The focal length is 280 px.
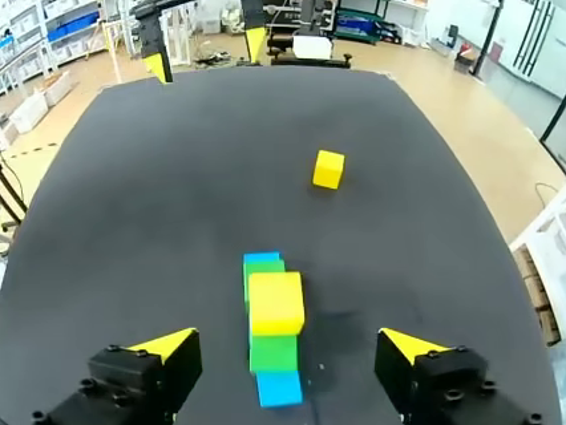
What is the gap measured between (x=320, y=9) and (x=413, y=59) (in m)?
1.905

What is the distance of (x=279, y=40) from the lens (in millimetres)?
2537

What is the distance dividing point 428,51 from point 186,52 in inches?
144.53

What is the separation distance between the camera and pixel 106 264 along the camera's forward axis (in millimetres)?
252

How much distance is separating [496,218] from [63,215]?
1947mm

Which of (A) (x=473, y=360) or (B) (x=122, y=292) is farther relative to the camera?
(B) (x=122, y=292)

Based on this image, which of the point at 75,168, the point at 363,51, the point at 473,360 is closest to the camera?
the point at 473,360

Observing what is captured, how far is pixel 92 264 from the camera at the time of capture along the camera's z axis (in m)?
0.250

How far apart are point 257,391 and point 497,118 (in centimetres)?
343.7

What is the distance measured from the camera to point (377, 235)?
29.3 cm

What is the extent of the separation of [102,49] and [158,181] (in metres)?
4.420

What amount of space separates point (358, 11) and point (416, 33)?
1185 mm

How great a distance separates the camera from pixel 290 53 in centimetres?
244.5

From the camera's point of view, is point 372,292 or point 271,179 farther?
point 271,179

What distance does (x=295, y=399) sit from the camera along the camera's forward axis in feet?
0.540

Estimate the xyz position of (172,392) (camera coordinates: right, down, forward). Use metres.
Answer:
(-0.037, 0.057, 0.072)

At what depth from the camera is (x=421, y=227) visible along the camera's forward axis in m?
0.303

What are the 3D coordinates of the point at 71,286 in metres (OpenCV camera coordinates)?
(-0.231, 0.074, 0.232)

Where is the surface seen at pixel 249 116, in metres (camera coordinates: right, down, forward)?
(-0.054, -0.153, 0.425)

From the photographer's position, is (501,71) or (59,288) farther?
(501,71)

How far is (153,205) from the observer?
0.304 m

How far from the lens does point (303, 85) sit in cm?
50.5

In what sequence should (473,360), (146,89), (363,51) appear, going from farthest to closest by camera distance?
(363,51)
(146,89)
(473,360)
